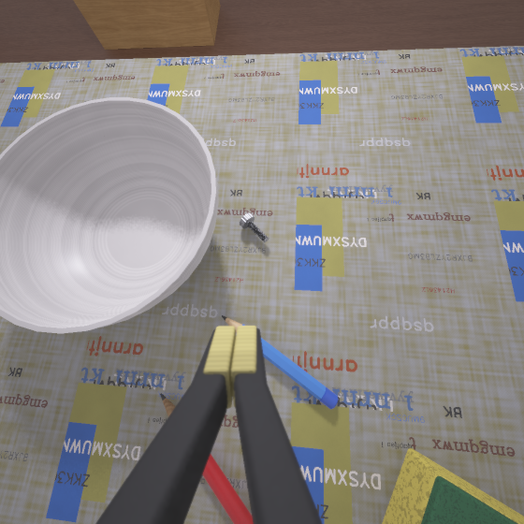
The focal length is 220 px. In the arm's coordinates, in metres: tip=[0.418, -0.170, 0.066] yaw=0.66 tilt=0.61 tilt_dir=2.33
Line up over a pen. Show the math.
Pen: at (220, 485)
Spot straight below the gripper: (256, 330)
Offset right in the image ~ -0.026 m
Offset up in the image ~ -0.099 m
Image right, in the arm's axes = (cos(yaw), sin(yaw)) = (cos(0.66), sin(0.66)) = (0.790, 0.613)
Image up, in the arm's axes = (-sin(yaw), cos(yaw)) = (-0.613, 0.790)
Move = offset right * image right + offset up * image up = -0.026 * (0.790, 0.613) + (-0.099) * (-0.613, 0.790) = (0.040, -0.094) m
Goal = tip + move = (0.418, -0.170) + (0.040, -0.094) = (0.458, -0.264) m
Length of the move = sqrt(0.040**2 + (-0.094)**2) = 0.102 m
Lined up before moving (within 0.02 m)? 0.102 >= 0.02, so no
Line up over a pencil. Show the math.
Pencil: at (294, 371)
Spot straight below the gripper: (256, 330)
Offset right in the image ~ 0.028 m
Offset up in the image ~ -0.029 m
Image right, in the arm's axes = (cos(yaw), sin(yaw)) = (cos(0.66), sin(0.66)) = (0.790, 0.613)
Image up, in the arm's axes = (-sin(yaw), cos(yaw)) = (-0.613, 0.790)
Move = offset right * image right + offset up * image up = 0.028 * (0.790, 0.613) + (-0.029) * (-0.613, 0.790) = (0.040, -0.006) m
Goal = tip + move = (0.418, -0.170) + (0.040, -0.006) = (0.458, -0.176) m
Length of the move = sqrt(0.040**2 + (-0.006)**2) = 0.040 m
Lined up before moving (within 0.02 m)? 0.040 >= 0.02, so no
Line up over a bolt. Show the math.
Bolt: at (248, 224)
Spot straight below the gripper: (256, 330)
Offset right in the image ~ -0.005 m
Offset up in the image ~ 0.091 m
Image right, in the arm's axes = (cos(yaw), sin(yaw)) = (cos(0.66), sin(0.66)) = (0.790, 0.613)
Image up, in the arm's axes = (-sin(yaw), cos(yaw)) = (-0.613, 0.790)
Move = offset right * image right + offset up * image up = -0.005 * (0.790, 0.613) + 0.091 * (-0.613, 0.790) = (-0.060, 0.069) m
Goal = tip + move = (0.418, -0.170) + (-0.060, 0.069) = (0.358, -0.101) m
Length of the move = sqrt((-0.060)**2 + 0.069**2) = 0.091 m
Lined up before moving (within 0.02 m)? 0.091 >= 0.02, so no
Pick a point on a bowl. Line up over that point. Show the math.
Bowl: at (102, 214)
Spot straight below the gripper: (256, 330)
Offset right in the image ~ -0.148 m
Offset up in the image ~ 0.110 m
Image right, in the arm's axes = (cos(yaw), sin(yaw)) = (cos(0.66), sin(0.66)) = (0.790, 0.613)
Image up, in the arm's axes = (-sin(yaw), cos(yaw)) = (-0.613, 0.790)
Move = offset right * image right + offset up * image up = -0.148 * (0.790, 0.613) + 0.110 * (-0.613, 0.790) = (-0.184, -0.004) m
Goal = tip + move = (0.418, -0.170) + (-0.184, -0.004) = (0.234, -0.174) m
Length of the move = sqrt((-0.184)**2 + (-0.004)**2) = 0.184 m
Lined up before moving (within 0.02 m)? 0.184 >= 0.02, so no
